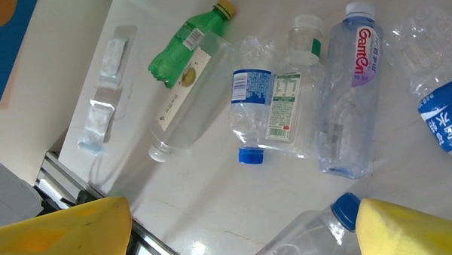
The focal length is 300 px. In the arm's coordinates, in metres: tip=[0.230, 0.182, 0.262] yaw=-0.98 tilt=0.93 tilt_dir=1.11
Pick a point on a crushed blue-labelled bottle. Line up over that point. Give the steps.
Crushed blue-labelled bottle: at (445, 102)
Going straight down, the gripper lands at: (381, 202)
Offset right in the picture: about 0.066 m
Offset up in the picture: about 0.076 m
Picture right, in the arm's axes = (cos(yaw), sin(yaw)) = (cos(-0.98), sin(-0.98)) = (0.557, -0.830)
Picture up, in the arm's axes = (-sin(yaw), cos(yaw)) = (0.830, 0.557)
Move = offset right * picture right + offset up * picture up = 0.066 * (0.557, -0.830) + 0.076 * (0.830, 0.557) = (0.100, -0.012) m
New position = tip + move = (0.230, 0.182) + (0.100, -0.012) = (0.330, 0.170) m
Length of the move = sqrt(0.100^2 + (-0.012)^2) = 0.101 m
Lined up before moving (within 0.02 m)? 0.101 >= 0.02, so no
